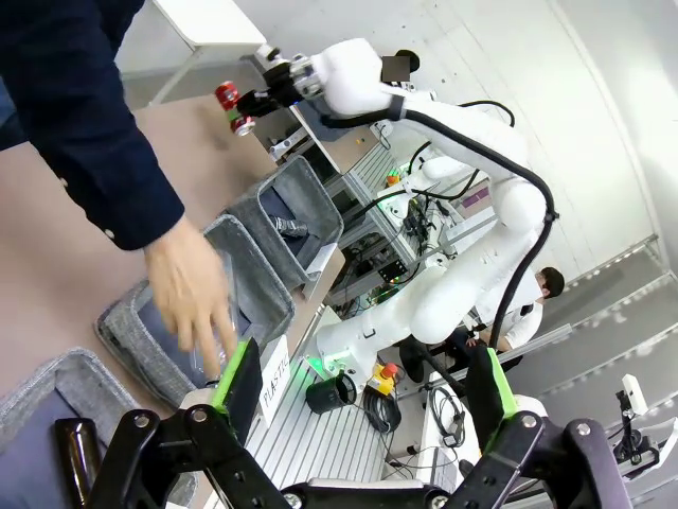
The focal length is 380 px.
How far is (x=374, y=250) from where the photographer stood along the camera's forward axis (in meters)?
2.415

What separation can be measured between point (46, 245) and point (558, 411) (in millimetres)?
3040

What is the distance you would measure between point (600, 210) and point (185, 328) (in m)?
3.669

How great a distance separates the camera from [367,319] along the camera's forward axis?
995 mm

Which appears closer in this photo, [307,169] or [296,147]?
[307,169]

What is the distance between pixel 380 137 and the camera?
8.788 feet

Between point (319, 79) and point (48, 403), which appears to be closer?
point (48, 403)

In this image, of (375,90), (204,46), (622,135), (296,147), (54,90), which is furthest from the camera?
(622,135)

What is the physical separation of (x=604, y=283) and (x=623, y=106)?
1.626 meters

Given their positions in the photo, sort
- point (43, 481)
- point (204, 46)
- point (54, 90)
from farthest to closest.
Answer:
point (204, 46)
point (43, 481)
point (54, 90)

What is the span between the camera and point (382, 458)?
3.361 ft

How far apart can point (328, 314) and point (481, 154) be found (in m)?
0.678

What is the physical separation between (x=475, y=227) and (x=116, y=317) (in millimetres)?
1873

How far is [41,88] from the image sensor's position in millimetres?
242

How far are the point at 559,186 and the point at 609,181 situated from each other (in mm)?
504

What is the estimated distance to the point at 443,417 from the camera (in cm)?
116.9

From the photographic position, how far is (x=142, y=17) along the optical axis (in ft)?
5.197

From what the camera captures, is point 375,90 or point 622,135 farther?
point 622,135

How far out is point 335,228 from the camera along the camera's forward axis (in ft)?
3.299

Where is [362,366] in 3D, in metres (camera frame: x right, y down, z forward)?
(0.065, 0.287, 1.014)

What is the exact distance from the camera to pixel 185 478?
1.266ft

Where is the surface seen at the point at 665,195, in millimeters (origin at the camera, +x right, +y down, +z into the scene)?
(2814, -556, 2409)

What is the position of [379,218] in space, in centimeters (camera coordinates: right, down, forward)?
(20.7, -20.9, 193.8)
